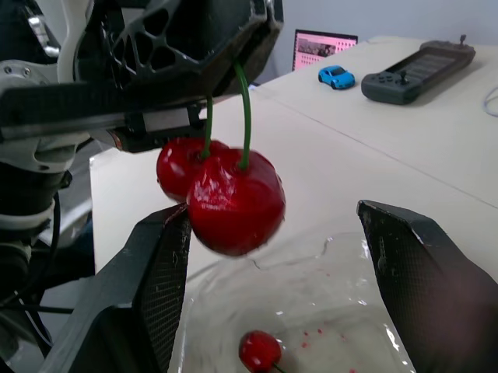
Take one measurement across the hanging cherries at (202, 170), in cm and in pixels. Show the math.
Physical size: about 3.3 cm
Edges: (161, 185), (256, 153)
Size in pixels = sqrt((256 - 161)^2 + (185 - 153)^2) = 100 px
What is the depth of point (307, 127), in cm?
51.0
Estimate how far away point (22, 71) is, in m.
0.144
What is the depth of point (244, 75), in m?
0.070
